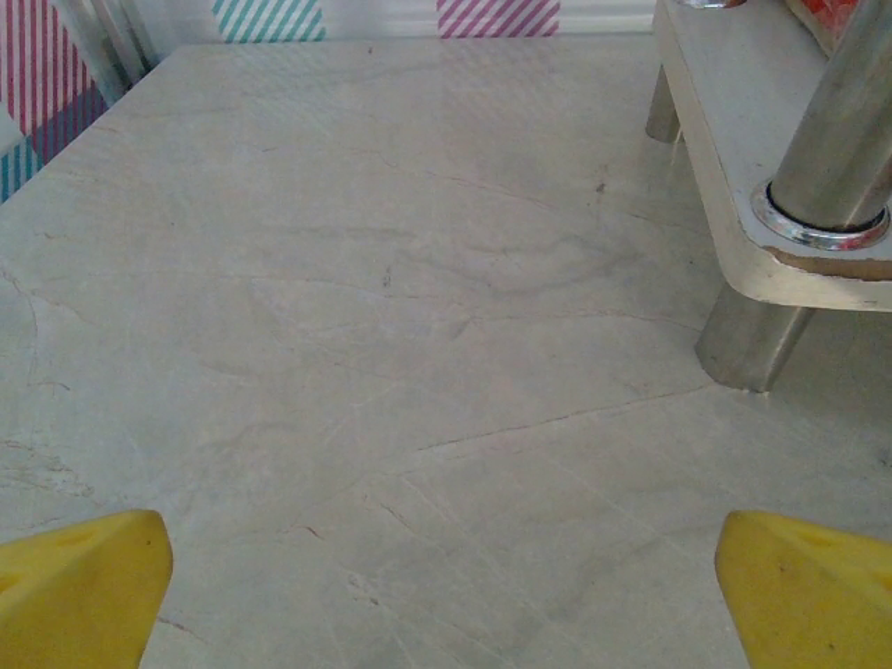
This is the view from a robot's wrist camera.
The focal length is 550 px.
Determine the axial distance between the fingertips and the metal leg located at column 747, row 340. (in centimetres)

8.2 centimetres.

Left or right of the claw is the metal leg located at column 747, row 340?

Right.

